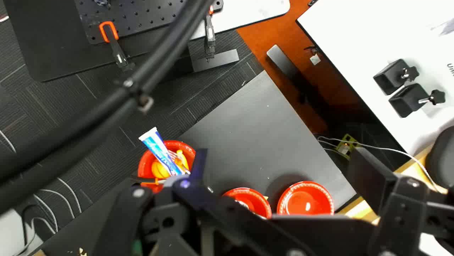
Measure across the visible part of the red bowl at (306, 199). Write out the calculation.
True size ~ 16.0 cm
Edge pixels: (280, 198), (331, 198)
Size in the image = 331 - 280 = 51 px
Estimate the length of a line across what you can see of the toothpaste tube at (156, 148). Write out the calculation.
True size ~ 13.3 cm
Edge pixels: (147, 132), (171, 175)
Size in the image = sqrt((171 - 147)**2 + (175 - 132)**2) = 49 px
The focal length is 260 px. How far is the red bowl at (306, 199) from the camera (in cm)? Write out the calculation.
Depth = focal length * true size / size in the image = 260 * 16.0 / 51 = 81.6 cm
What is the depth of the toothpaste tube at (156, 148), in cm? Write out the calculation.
Depth = focal length * true size / size in the image = 260 * 13.3 / 49 = 70.6 cm
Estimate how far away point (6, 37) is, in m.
1.371
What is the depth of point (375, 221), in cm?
75.4
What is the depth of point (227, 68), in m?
1.515
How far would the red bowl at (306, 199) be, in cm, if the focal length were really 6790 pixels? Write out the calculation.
Depth = focal length * true size / size in the image = 6790 * 16.0 / 51 = 2130.2 cm
